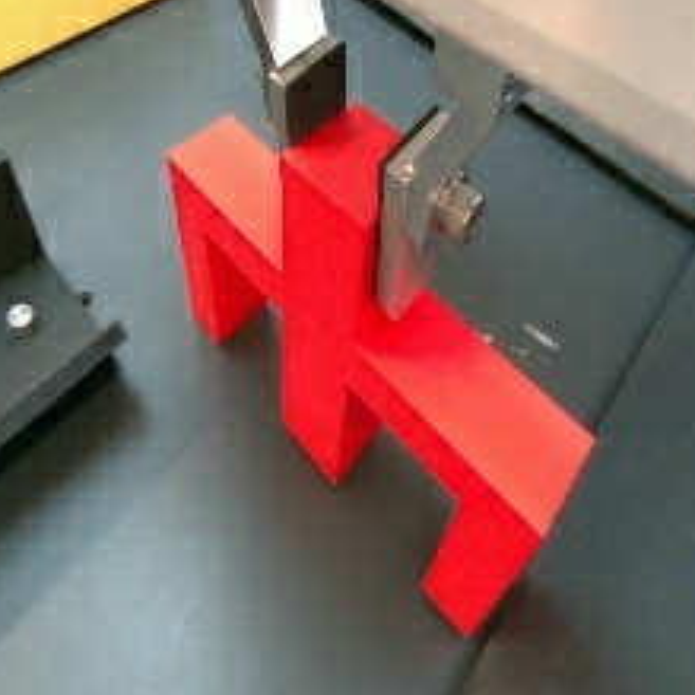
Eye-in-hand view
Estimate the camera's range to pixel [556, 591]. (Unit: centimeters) 17.1 cm
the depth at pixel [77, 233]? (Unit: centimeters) 24.6 cm
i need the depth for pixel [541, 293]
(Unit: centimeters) 26.2 cm
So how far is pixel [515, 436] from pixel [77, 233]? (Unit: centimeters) 22.2 cm
